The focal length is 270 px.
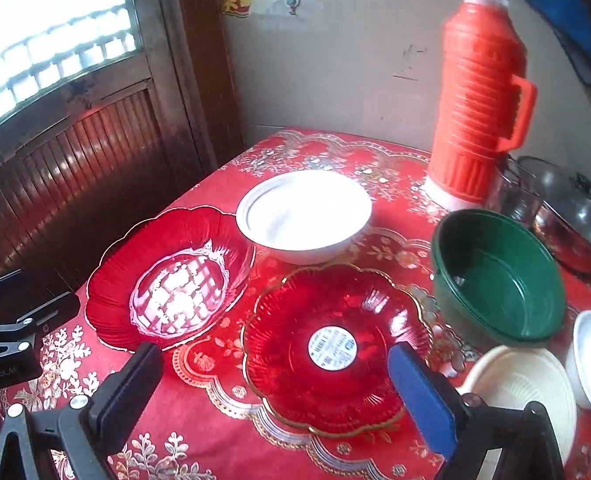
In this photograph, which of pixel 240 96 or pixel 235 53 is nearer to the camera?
pixel 235 53

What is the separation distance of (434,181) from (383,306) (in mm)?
258

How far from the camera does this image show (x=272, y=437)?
6.94 inches

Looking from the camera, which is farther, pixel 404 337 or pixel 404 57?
pixel 404 57

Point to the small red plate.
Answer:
[337,350]

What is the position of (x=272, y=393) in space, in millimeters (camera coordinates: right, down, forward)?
(-18, 130, 204)

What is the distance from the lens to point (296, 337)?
241mm

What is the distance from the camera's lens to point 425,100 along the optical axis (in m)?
0.464

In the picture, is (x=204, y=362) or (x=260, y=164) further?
(x=260, y=164)

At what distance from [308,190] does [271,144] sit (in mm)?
279

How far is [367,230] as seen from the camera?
1.149 ft

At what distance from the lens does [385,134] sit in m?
0.561

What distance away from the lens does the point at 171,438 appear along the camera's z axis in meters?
0.169

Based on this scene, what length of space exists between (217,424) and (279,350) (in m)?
0.090

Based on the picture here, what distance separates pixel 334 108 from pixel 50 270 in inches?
28.32

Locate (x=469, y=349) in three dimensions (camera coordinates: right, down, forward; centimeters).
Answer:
(18.0, 10.5, 21.7)

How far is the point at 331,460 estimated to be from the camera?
0.524 ft

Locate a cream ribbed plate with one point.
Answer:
[529,390]

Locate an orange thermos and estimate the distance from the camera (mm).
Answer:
[476, 99], 256 mm

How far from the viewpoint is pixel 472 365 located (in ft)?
0.670

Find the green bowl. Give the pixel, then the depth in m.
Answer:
[499, 278], 0.272 m

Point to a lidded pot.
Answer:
[573, 217]
